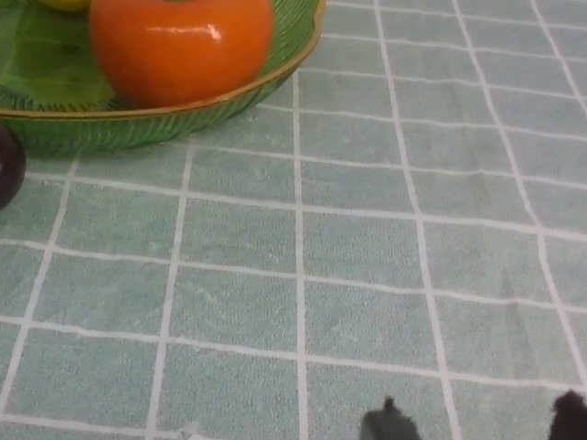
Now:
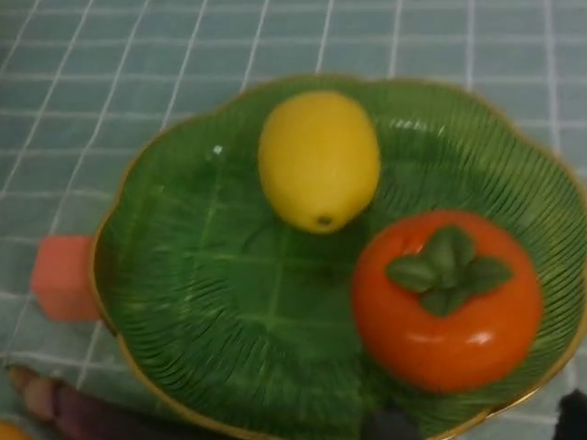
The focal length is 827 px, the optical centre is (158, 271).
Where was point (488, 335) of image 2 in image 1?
[222, 31]
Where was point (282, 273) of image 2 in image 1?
[20, 45]
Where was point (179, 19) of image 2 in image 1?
out of view
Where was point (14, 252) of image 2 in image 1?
out of view
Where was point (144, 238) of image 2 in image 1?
out of view
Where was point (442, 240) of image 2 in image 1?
out of view
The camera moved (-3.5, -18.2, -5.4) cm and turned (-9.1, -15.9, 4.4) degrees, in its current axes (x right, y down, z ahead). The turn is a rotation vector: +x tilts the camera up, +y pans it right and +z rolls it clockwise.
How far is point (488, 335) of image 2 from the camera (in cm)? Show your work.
Same point in image 1: (222, 31)
Lens distortion: small
With the camera's turn undone = (222, 31) rotated by (9.1, 15.9, -4.4) degrees = (450, -155)
Parallax in y = -155 − 335 = -490 px
Pixels from centre = -155 − 271 = -426 px
Depth = (focal length × move down − pixels from centre × move ahead) ÷ parallax = (827 × (-18.2) − (-426) × (-5.4)) ÷ (-490) = (-15051.4 − 2300.4) ÷ (-490) = -17351.8 ÷ (-490) = 35.4 cm
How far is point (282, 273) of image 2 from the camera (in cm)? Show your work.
Same point in image 1: (20, 45)
Lens distortion: small
With the camera's turn undone = (20, 45) rotated by (9.1, 15.9, -4.4) degrees = (227, -98)
Parallax in y = -98 − 273 = -371 px
Pixels from centre = -98 − 271 = -369 px
Depth = (focal length × move down − pixels from centre × move ahead) ÷ parallax = (827 × (-18.2) − (-369) × (-5.4)) ÷ (-371) = (-15051.4 − 1992.6) ÷ (-371) = -17044 ÷ (-371) = 45.9 cm
